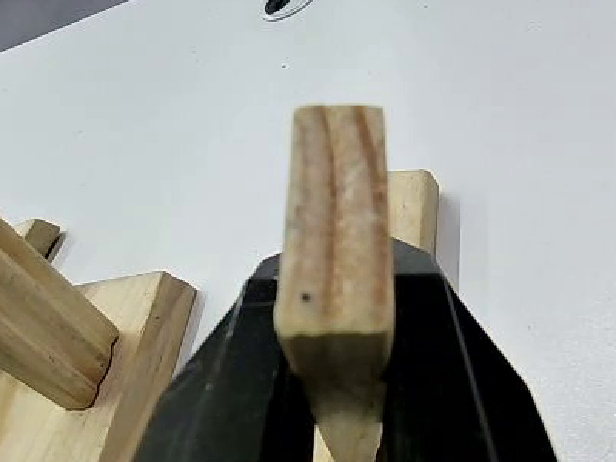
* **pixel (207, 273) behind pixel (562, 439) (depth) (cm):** 11.7
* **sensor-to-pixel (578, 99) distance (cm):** 21.8
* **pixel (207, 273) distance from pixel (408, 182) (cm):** 12.7
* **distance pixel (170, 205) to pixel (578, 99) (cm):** 25.0
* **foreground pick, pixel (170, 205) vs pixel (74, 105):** pixel (170, 205)
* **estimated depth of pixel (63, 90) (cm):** 52.3
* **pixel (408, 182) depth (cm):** 21.3
